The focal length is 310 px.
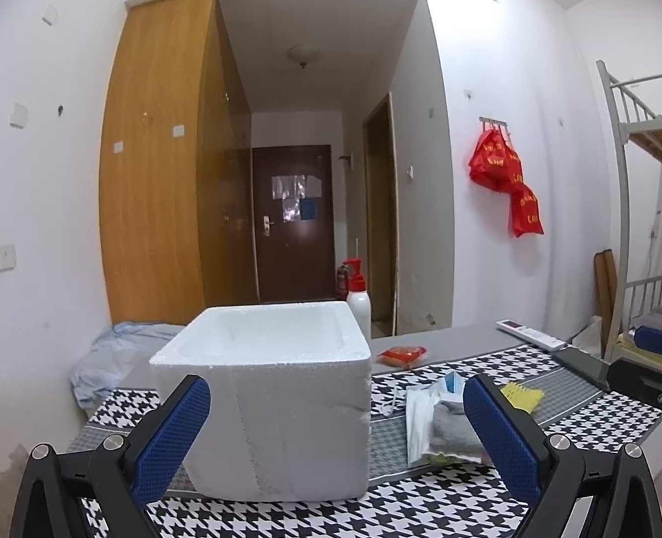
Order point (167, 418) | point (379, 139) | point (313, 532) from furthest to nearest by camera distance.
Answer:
point (379, 139) → point (313, 532) → point (167, 418)

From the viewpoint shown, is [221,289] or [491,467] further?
[221,289]

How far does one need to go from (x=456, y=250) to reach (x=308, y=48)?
212.0cm

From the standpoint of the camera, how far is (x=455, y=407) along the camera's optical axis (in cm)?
30.7

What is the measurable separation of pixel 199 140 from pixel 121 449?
162.1cm

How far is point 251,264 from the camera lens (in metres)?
3.582

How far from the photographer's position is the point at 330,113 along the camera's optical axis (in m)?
3.859

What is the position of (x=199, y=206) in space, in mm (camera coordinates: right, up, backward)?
(-663, 322, -1427)

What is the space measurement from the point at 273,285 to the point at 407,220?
241.5cm

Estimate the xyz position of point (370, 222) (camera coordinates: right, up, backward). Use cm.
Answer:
(38.0, 45.8, -296.0)

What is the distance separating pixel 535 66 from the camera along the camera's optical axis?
1414 mm

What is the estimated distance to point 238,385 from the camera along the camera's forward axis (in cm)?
21.1

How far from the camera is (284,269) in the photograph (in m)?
4.034

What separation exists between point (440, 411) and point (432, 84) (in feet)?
5.818

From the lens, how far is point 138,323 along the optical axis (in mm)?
1383

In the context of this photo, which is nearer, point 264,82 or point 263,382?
point 263,382

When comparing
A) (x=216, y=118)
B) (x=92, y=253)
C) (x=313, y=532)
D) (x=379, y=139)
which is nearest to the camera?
(x=313, y=532)

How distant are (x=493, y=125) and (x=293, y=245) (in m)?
2.988

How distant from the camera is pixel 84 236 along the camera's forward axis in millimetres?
1150

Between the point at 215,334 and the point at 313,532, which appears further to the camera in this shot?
the point at 215,334

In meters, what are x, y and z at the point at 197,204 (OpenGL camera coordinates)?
(-0.655, 0.322, -1.391)

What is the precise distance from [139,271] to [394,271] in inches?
72.78

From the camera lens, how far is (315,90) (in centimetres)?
315.1
